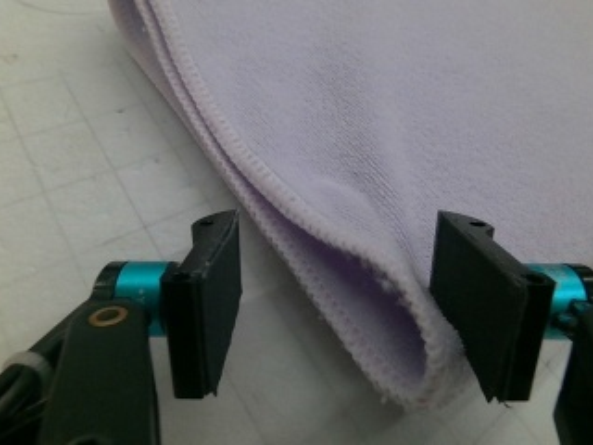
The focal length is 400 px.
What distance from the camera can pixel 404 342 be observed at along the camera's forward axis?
8.8 centimetres

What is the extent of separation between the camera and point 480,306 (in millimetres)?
77

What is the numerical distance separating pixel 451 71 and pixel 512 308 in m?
0.151

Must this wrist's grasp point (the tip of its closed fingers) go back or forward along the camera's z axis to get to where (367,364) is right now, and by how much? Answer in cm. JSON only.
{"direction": "back", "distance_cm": 2.7}

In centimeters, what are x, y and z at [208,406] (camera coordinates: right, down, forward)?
(-2.1, 4.4, 9.5)

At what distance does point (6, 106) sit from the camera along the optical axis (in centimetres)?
13.1

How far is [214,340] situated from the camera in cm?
7.3

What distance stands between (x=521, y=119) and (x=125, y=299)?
0.586 feet

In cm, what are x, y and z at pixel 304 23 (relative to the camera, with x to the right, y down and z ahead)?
(0.4, -8.9, 17.9)

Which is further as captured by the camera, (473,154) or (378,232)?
(473,154)

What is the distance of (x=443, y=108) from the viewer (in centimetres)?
17.1

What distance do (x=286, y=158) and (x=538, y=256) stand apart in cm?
8.5

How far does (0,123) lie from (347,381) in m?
0.131

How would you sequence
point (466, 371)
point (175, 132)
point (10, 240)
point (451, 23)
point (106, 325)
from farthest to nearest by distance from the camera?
point (451, 23), point (175, 132), point (10, 240), point (466, 371), point (106, 325)

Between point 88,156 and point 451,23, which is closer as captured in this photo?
point 88,156

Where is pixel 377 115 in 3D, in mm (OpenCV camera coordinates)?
(31, -40, 153)

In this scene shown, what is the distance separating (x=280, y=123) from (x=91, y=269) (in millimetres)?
76

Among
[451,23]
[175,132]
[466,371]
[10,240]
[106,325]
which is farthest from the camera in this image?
[451,23]

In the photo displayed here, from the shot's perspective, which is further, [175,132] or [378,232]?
[175,132]

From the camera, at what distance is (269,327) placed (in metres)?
0.108

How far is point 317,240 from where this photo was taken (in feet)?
0.307

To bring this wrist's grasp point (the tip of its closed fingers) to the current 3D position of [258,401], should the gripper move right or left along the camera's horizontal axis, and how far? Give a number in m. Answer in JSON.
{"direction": "left", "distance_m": 0.019}

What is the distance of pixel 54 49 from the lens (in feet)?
0.490

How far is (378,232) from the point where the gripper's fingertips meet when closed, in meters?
0.014

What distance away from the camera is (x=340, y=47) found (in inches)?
6.92

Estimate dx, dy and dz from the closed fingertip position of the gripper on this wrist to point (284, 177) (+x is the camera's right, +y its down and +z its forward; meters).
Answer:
(-0.014, -0.021, 0.006)

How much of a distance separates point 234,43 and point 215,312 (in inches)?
5.14
